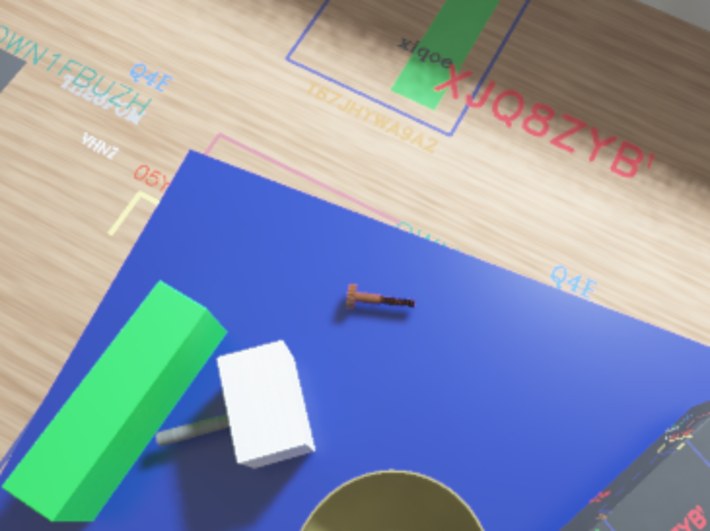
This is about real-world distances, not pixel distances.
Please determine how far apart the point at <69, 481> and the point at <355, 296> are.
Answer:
22.0cm.
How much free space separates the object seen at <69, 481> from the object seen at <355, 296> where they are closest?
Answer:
9.1cm.
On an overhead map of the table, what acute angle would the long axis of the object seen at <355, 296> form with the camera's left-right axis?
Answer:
8 degrees.
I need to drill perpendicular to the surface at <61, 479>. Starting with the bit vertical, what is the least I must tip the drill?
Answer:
0 degrees.
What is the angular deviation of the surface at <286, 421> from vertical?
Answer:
89 degrees.
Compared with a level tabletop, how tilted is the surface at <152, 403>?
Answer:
90 degrees.
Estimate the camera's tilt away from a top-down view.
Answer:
21 degrees.
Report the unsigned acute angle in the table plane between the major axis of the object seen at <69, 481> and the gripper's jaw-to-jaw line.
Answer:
61 degrees.
